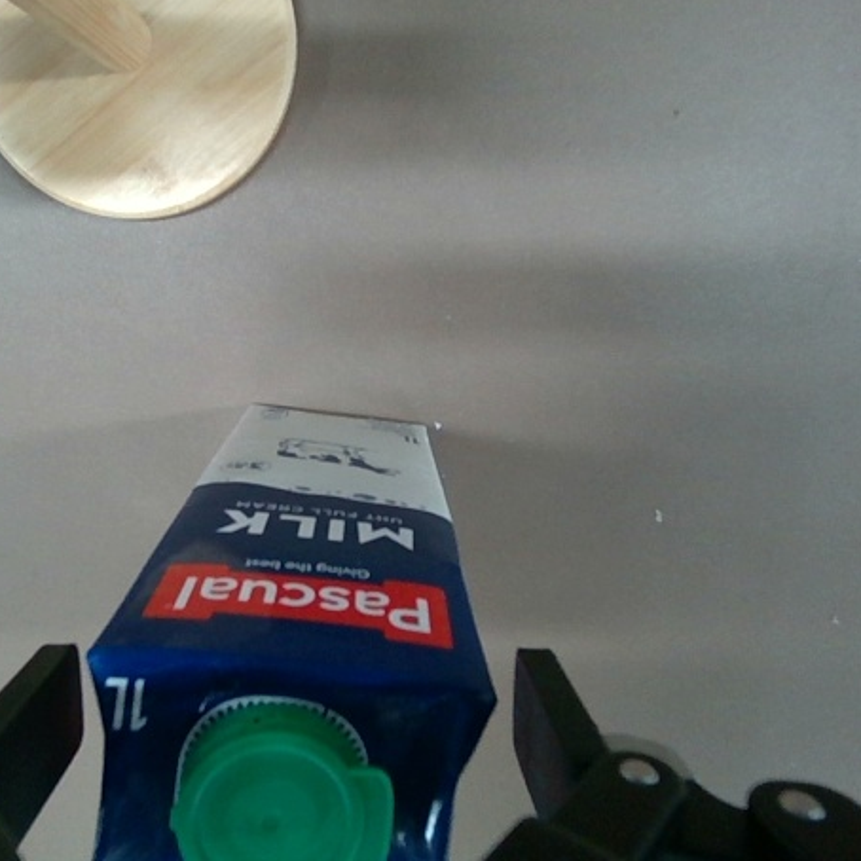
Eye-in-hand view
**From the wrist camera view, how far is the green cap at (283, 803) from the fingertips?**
Around 50mm

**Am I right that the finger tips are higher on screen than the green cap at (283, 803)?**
Yes

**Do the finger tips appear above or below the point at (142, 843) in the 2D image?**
Above

